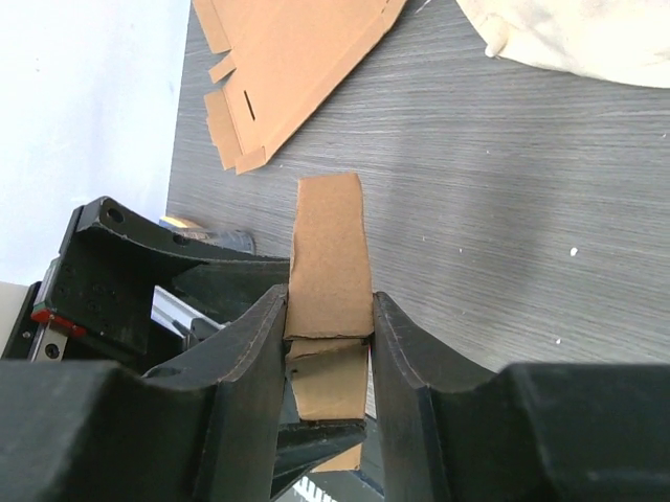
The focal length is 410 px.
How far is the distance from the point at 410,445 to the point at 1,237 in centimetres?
67.9

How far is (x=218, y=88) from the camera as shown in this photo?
0.558 m

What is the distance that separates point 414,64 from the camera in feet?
1.161

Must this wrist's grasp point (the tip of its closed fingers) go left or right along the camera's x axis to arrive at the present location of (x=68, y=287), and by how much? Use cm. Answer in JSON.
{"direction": "left", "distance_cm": 10.5}

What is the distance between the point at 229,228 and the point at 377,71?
274 mm

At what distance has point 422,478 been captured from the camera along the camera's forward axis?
0.234ft

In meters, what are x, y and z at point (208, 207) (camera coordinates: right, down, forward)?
(-0.178, -0.060, 0.570)

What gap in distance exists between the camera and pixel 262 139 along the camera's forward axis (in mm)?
483

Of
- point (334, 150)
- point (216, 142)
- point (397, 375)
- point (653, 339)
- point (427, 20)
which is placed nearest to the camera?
point (397, 375)

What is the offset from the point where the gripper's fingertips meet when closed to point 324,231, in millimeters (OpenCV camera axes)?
(-2, -25, 2)

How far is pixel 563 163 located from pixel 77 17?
640 millimetres

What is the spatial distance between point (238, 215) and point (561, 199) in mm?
373

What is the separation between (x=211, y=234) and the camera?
0.466 m

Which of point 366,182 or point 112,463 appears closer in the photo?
point 112,463

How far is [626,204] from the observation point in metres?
0.253

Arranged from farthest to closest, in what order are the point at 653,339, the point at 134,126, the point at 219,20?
the point at 134,126 > the point at 219,20 > the point at 653,339

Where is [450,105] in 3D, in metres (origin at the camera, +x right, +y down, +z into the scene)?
(0.093, -0.118, 0.331)

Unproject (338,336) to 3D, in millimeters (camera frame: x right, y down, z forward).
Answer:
(1, 27, 128)

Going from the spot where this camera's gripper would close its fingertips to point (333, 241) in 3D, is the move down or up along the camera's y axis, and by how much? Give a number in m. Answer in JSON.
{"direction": "up", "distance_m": 0.021}

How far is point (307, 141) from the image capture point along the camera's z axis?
1.448 ft

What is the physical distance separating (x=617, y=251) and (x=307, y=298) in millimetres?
223

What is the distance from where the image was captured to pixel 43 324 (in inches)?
6.12

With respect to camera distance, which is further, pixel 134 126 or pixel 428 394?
pixel 134 126

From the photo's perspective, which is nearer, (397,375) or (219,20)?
(397,375)

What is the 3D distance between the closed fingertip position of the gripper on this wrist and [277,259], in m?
0.075

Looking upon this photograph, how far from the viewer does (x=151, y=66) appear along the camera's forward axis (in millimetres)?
639
